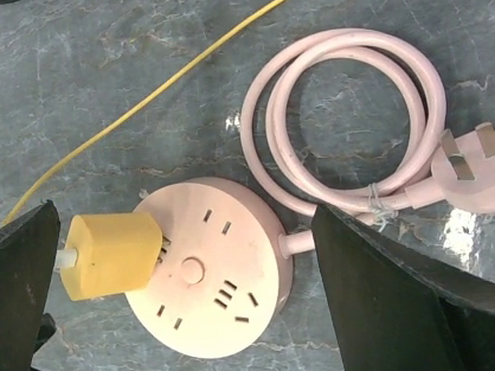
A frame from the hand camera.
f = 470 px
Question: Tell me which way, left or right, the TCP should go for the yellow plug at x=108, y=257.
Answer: left

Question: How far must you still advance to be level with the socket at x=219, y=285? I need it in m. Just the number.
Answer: 0.027

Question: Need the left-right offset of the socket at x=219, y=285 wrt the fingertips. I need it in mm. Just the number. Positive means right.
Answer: +17

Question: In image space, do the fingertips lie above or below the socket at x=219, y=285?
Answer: Above.

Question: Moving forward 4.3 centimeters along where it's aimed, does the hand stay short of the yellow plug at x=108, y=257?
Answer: No.

